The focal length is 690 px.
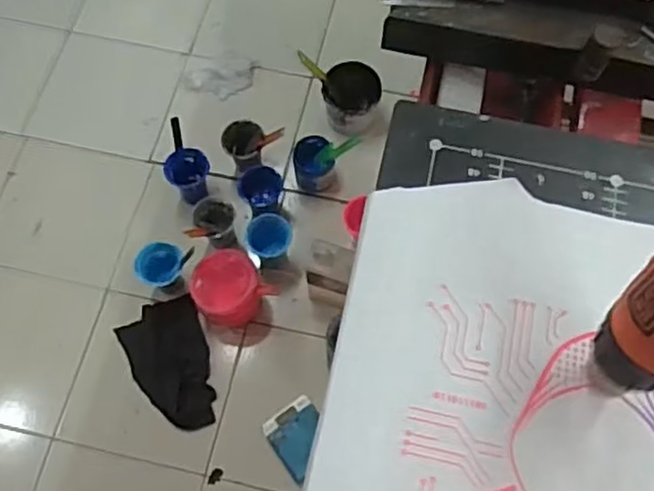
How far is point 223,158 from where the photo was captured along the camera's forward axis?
1.586 meters

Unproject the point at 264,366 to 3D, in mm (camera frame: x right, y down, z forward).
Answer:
(-130, 254, 1472)

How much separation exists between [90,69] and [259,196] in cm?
59.9

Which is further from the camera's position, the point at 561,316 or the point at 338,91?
the point at 338,91

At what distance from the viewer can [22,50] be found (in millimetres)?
1735

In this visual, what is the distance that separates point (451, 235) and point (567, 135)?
0.157 meters

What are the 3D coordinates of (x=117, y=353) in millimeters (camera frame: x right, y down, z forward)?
(-435, 223, 1452)

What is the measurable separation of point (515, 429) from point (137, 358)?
41.62 inches

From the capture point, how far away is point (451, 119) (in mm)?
621

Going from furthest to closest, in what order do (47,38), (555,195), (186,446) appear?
(47,38)
(186,446)
(555,195)

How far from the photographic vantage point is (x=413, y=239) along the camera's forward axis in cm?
57.2

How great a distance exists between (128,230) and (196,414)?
453mm

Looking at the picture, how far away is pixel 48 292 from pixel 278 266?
20.10 inches

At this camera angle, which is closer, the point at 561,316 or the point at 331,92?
the point at 561,316

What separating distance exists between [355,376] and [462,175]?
0.201m

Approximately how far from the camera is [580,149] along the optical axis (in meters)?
0.617

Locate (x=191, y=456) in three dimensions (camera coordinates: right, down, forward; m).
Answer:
(-0.268, 0.416, 1.387)

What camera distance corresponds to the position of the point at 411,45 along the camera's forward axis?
2.191ft

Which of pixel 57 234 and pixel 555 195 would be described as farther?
pixel 57 234

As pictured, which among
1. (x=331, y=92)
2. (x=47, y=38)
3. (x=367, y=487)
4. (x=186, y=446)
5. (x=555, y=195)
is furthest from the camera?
(x=47, y=38)

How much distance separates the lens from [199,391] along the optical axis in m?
1.420

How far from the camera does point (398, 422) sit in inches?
20.73

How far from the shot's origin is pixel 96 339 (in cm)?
148.4
